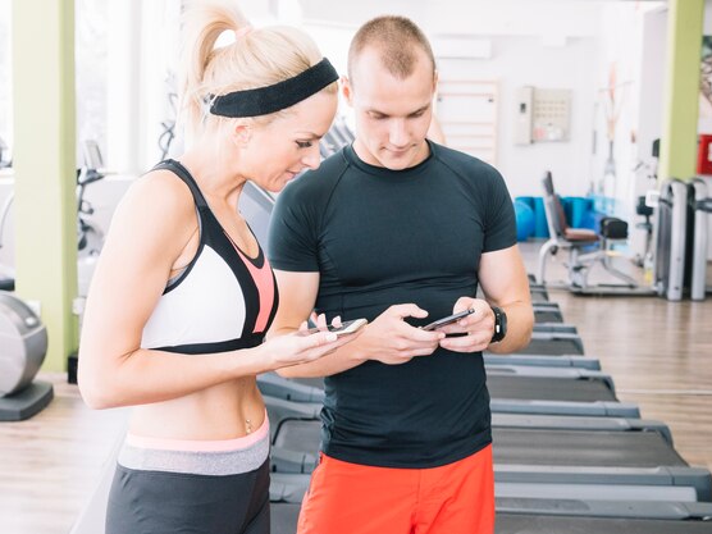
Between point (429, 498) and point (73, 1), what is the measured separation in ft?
14.1

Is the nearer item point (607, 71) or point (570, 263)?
point (570, 263)

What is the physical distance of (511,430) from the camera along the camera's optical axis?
12.1ft

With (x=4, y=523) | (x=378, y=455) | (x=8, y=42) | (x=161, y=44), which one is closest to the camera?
(x=378, y=455)

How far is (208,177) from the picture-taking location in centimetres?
131

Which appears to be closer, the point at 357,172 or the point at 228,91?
the point at 228,91

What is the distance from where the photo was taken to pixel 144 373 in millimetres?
1188

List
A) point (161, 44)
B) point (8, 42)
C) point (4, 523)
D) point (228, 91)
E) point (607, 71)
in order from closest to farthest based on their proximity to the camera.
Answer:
point (228, 91)
point (4, 523)
point (8, 42)
point (161, 44)
point (607, 71)

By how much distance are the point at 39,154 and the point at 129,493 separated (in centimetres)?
419

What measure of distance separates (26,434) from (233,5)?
3.30m

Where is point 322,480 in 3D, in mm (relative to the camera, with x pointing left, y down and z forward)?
(62, 392, 1689)

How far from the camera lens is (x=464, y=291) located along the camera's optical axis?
67.9 inches

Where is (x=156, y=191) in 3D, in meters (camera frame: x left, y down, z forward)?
(0.26, -0.10, 1.20)

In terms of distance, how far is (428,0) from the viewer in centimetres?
1319

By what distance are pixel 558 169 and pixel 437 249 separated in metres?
12.4

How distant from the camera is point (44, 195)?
16.7 feet

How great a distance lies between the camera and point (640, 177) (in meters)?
10.7

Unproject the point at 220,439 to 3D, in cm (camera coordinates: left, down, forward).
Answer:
(19, 24, 129)

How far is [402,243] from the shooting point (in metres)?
1.67

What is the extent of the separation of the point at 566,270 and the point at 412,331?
8.75 m

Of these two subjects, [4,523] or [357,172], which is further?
[4,523]

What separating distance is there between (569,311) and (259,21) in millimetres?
4675

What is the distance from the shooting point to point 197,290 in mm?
1211
